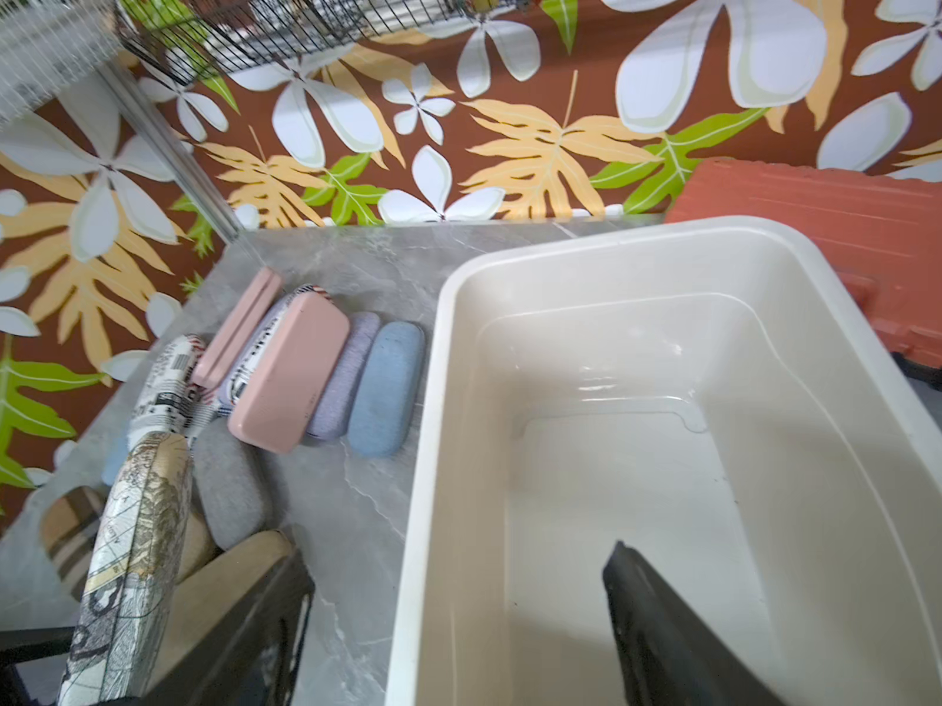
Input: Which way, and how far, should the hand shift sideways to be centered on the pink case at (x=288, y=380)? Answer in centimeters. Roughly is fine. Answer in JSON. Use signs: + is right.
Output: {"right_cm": -17}
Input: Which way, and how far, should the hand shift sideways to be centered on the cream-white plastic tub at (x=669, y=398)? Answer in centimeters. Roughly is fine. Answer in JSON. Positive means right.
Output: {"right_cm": 21}
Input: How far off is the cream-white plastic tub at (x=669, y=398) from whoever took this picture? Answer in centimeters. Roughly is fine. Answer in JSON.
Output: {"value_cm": 37}
